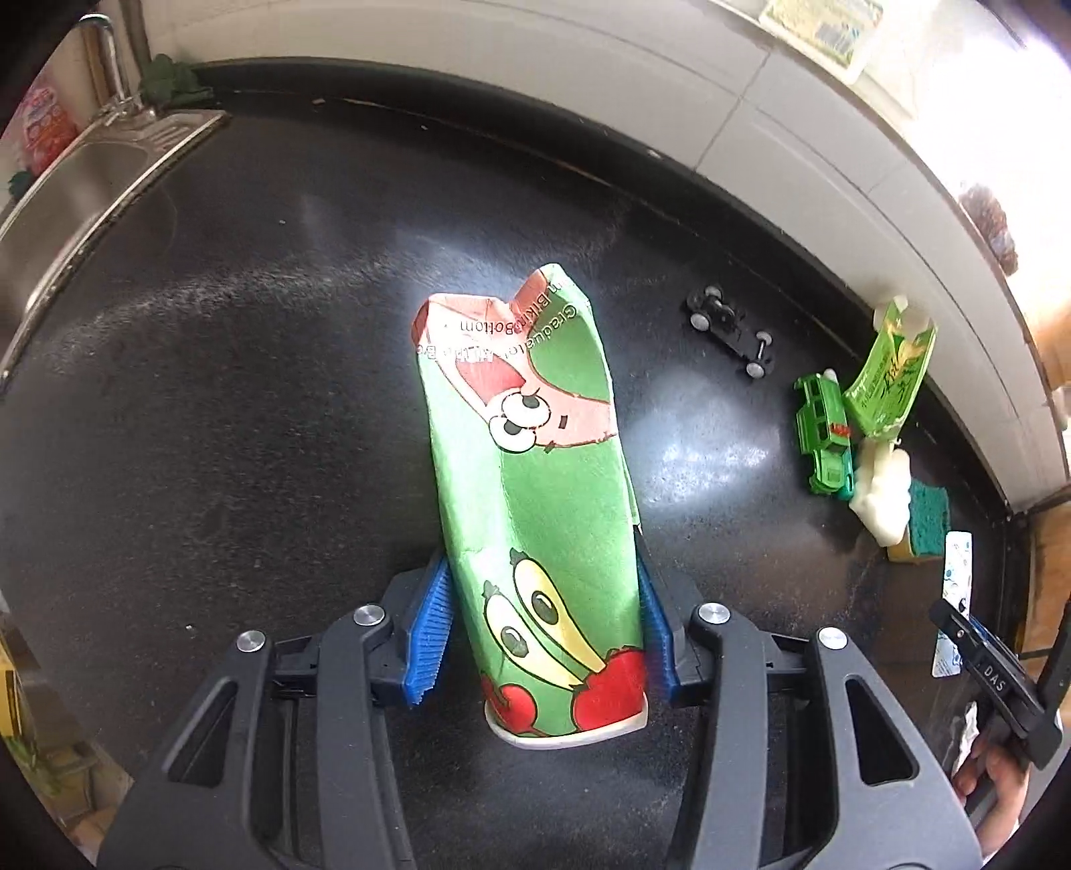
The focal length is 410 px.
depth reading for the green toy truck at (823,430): 22.2 centimetres
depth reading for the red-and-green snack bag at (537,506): 10.3 centimetres
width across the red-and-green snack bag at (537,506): 4.8 centimetres
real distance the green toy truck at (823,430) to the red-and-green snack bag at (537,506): 22.3 centimetres
